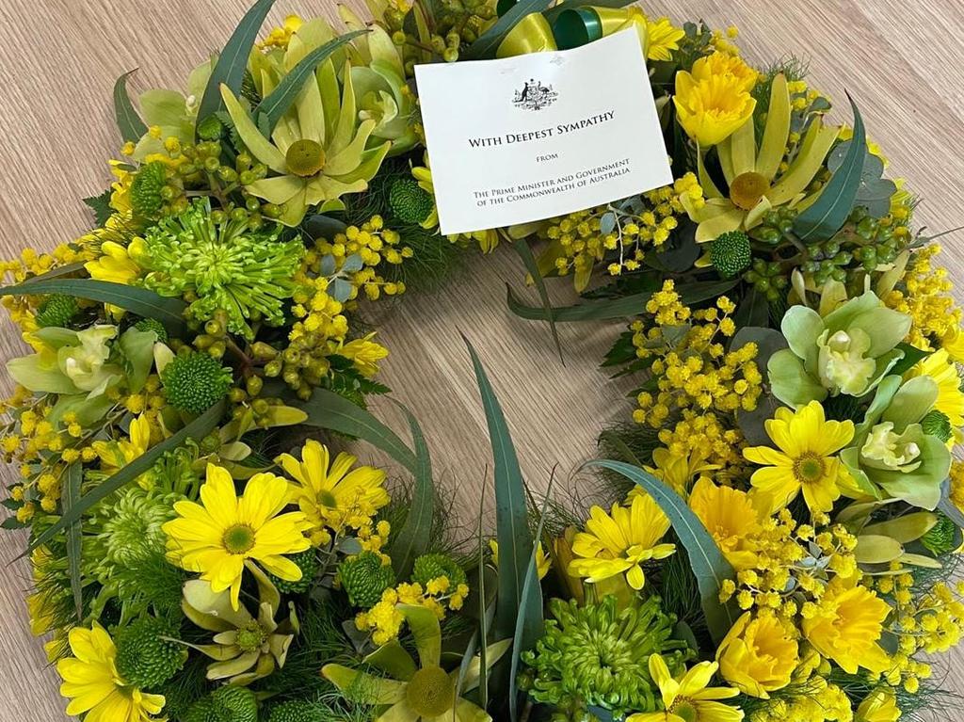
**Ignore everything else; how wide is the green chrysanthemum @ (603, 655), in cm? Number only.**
8.5

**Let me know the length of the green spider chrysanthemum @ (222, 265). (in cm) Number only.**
9.7

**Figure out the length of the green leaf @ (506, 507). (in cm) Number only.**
17.1

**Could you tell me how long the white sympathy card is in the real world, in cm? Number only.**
15.1

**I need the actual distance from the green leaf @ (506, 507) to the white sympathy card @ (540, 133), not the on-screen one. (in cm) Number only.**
26.3

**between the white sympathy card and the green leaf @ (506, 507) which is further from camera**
white sympathy card

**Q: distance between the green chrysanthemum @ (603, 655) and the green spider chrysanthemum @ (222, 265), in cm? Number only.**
31.4

